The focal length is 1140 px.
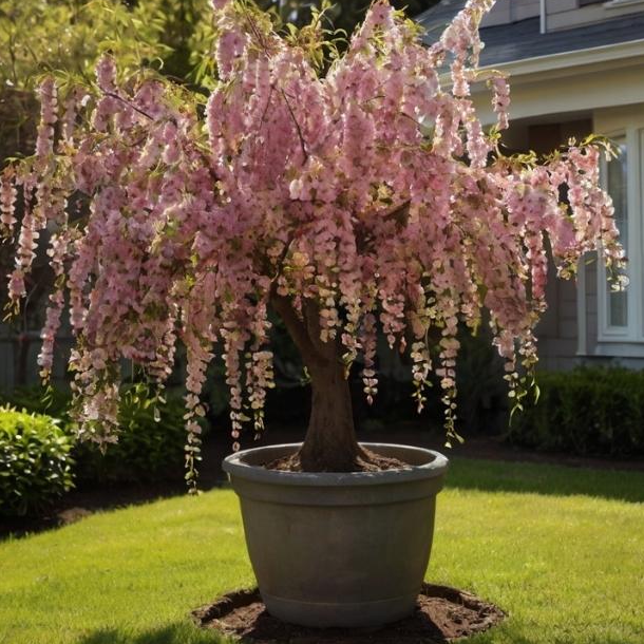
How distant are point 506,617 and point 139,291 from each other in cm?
217

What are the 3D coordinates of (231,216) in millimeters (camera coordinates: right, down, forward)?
(-345, -402, 4352)

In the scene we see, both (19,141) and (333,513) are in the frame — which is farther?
(19,141)

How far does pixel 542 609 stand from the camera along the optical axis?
5.14 metres

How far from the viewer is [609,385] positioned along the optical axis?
952cm

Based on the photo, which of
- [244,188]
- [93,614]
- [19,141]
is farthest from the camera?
[19,141]

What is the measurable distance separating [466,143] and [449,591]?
2121mm

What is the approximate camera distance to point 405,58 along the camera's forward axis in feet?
15.0

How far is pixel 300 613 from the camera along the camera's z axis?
190 inches

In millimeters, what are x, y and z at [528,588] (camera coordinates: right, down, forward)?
(997, 1288, 5528)

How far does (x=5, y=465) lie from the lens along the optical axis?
7462 mm

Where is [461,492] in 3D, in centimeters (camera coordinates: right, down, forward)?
(100, 122, 816)

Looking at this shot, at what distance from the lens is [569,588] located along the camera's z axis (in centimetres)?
549

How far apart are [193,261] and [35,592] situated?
7.53 ft

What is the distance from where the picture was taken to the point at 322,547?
15.4ft

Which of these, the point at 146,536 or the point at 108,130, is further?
the point at 146,536

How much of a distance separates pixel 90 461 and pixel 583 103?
5.35 metres

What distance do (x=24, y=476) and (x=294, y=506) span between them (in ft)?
11.2

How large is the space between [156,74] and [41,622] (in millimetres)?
2523

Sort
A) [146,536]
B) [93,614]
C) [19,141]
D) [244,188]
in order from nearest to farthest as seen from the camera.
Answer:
[244,188] → [93,614] → [146,536] → [19,141]

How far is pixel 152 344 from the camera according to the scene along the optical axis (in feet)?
14.9

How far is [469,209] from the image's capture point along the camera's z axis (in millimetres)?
4528

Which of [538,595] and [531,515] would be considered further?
[531,515]
